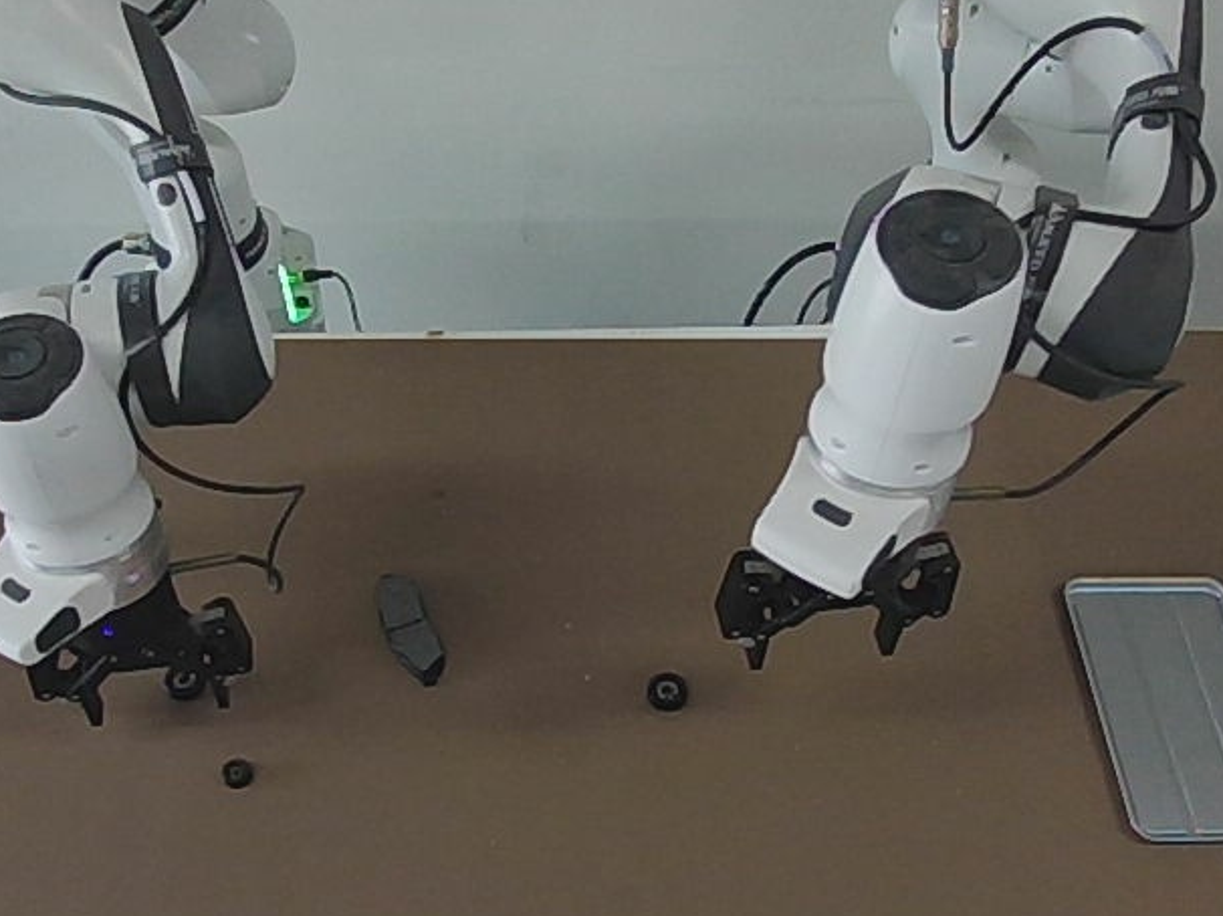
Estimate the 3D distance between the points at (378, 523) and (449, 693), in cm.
19.0
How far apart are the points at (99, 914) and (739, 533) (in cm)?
59.7
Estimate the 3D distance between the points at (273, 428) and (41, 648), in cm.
45.6
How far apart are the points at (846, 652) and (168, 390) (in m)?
0.572
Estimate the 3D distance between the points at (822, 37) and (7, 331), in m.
1.320
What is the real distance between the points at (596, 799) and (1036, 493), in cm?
50.5
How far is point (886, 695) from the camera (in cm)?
101.0
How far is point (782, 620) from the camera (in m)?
0.783
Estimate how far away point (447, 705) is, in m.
0.995
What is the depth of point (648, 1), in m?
1.623
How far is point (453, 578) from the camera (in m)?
1.071
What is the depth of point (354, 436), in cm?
116.6
